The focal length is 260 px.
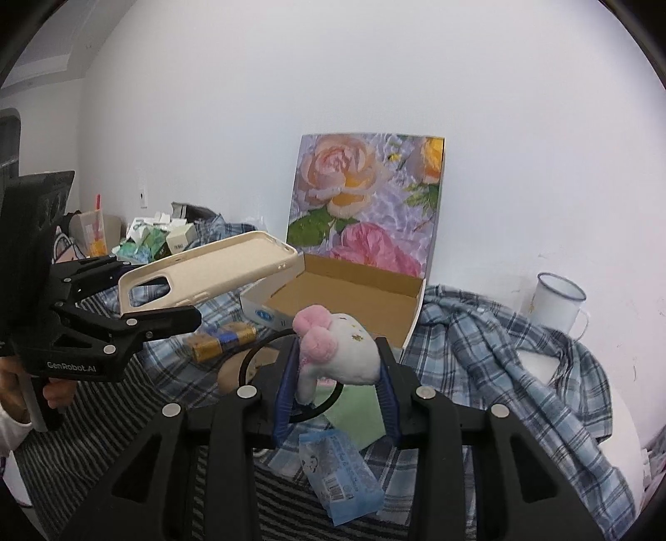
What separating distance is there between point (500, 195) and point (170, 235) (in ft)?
2.31

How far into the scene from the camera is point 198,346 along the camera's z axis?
0.865 feet

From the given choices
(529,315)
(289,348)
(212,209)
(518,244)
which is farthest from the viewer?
(212,209)

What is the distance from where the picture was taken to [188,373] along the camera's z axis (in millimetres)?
241

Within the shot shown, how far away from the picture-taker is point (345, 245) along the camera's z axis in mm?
480

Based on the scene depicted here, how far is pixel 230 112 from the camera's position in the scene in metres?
0.56

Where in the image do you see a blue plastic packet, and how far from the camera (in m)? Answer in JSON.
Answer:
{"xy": [341, 478], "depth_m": 0.133}

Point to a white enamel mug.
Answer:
(558,303)

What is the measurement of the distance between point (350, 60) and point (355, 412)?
24.31 inches

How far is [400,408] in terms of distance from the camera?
76 millimetres

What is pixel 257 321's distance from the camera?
347mm

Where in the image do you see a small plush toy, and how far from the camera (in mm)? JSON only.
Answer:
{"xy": [341, 354], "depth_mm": 99}

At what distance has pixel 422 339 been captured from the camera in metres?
0.34

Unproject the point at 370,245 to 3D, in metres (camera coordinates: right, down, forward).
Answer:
(0.070, -0.060, 0.458)

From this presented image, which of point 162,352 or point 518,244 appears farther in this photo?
point 518,244

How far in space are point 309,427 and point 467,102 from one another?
1.821ft

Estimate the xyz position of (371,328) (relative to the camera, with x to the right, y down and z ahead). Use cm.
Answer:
(5.5, 6.9, 34.9)

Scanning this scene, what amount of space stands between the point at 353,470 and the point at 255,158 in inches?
25.45

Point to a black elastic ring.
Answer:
(249, 357)

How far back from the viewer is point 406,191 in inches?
16.41

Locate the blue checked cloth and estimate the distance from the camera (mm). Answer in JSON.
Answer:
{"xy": [478, 333], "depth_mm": 295}

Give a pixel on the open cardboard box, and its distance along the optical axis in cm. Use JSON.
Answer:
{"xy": [345, 291], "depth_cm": 43.4}

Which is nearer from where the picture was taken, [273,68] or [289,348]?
[289,348]
